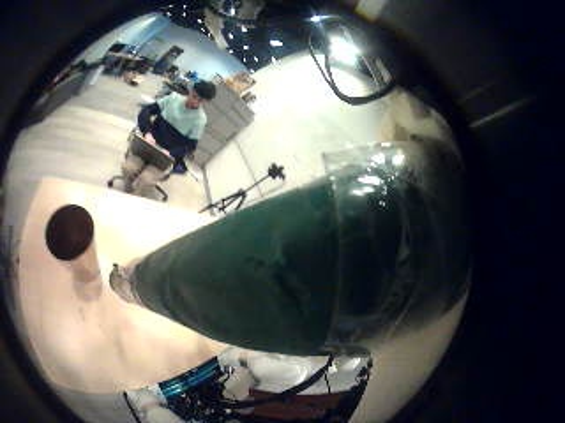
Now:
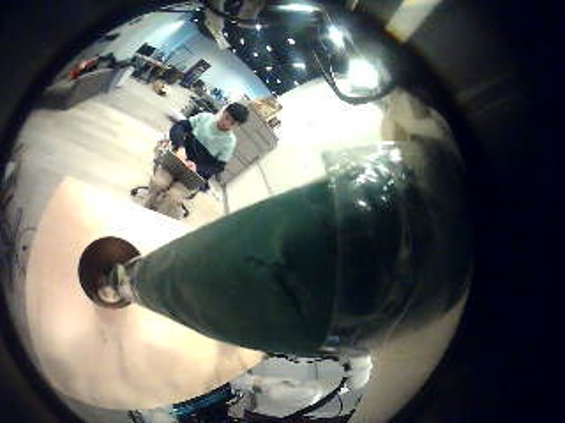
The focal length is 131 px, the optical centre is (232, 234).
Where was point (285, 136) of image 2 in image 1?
[261, 110]
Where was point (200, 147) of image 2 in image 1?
[170, 128]
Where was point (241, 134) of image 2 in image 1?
[213, 112]
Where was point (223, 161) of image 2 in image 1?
[194, 138]
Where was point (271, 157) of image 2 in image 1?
[248, 133]
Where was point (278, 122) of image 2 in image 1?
[252, 96]
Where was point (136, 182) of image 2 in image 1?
[112, 173]
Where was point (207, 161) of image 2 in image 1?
[178, 141]
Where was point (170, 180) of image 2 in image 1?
[141, 164]
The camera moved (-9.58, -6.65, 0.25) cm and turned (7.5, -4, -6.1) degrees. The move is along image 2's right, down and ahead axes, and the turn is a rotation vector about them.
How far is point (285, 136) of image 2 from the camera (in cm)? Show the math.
Match in image 1: (261, 110)
Lens distortion: too large to triangulate
Depth ≈ 168.5 cm
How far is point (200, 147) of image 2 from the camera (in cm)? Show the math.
Match in image 1: (170, 128)
Lens distortion: too large to triangulate
Depth ≈ 100.8 cm
